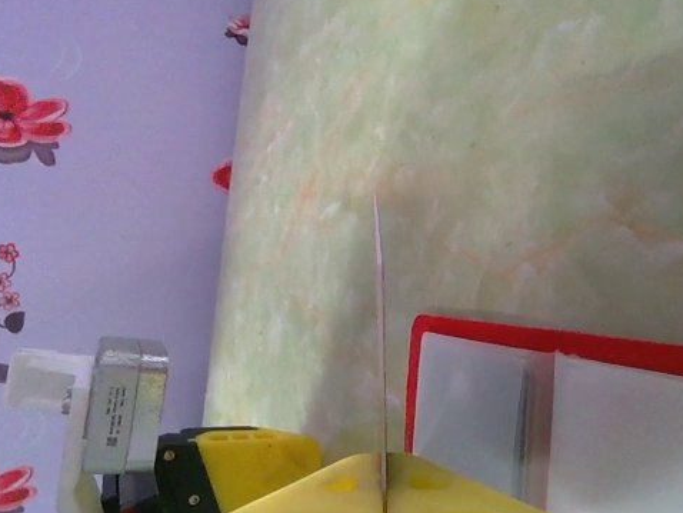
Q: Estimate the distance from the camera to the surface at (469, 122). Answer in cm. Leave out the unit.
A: 20.0
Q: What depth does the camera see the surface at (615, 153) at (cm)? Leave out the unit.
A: 13.8
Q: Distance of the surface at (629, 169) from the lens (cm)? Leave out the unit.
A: 13.4
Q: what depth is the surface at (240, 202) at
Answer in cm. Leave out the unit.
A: 53.9
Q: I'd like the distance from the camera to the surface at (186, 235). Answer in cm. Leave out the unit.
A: 66.7
